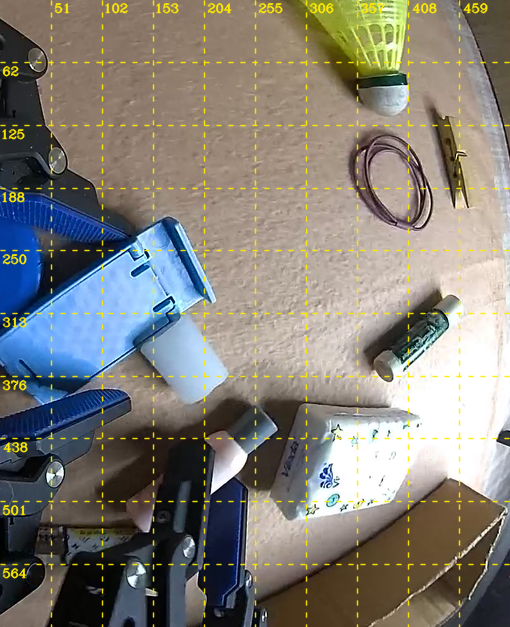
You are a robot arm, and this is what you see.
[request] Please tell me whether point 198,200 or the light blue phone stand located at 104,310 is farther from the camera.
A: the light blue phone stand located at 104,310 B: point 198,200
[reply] B
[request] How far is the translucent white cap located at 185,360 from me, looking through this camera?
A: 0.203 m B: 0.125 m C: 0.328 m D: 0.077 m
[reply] B
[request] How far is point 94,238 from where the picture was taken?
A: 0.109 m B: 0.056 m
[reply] A
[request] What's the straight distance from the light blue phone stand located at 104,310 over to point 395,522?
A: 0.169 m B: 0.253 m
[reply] B
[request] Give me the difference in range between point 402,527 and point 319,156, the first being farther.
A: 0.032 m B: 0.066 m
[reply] B
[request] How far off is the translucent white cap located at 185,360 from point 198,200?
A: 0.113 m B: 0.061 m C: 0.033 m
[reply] B
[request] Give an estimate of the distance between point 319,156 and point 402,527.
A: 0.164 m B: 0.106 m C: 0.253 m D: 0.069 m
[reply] C
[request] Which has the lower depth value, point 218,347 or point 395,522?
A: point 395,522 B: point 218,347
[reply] B
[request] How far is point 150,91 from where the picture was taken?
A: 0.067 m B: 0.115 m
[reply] B
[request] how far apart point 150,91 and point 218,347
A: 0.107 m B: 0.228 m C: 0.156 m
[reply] A
